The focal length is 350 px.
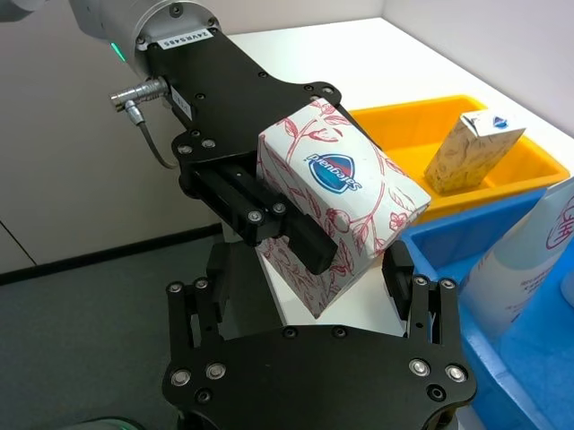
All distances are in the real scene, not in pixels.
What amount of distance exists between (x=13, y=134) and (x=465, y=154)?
3.466 ft

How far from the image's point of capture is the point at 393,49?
71.9cm

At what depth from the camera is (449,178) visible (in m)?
0.40

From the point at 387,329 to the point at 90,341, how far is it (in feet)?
3.79

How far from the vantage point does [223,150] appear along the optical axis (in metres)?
0.15

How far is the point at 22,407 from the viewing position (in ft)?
3.35

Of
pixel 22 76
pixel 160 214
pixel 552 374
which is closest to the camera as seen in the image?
pixel 552 374

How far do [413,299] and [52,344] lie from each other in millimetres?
1351

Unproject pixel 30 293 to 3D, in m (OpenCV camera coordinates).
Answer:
(-0.946, 0.294, 1.275)

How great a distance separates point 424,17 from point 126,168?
2.922 ft

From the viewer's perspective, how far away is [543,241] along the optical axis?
197mm

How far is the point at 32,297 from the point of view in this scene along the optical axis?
126.3 centimetres

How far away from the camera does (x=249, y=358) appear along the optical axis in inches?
4.53

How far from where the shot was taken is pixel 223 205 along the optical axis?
0.14 meters

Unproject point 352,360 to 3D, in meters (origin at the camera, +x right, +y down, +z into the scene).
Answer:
(0.021, 0.047, 0.112)

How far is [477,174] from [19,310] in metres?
1.49

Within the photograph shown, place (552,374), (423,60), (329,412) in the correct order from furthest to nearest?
(423,60)
(552,374)
(329,412)

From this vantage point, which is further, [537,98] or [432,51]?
[432,51]

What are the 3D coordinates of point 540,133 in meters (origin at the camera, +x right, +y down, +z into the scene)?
(0.376, -0.119, 0.521)

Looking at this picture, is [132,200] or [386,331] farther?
[132,200]

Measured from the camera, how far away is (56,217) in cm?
114.0

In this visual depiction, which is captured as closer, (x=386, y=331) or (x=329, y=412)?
(x=329, y=412)

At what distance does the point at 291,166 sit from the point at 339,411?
0.265ft
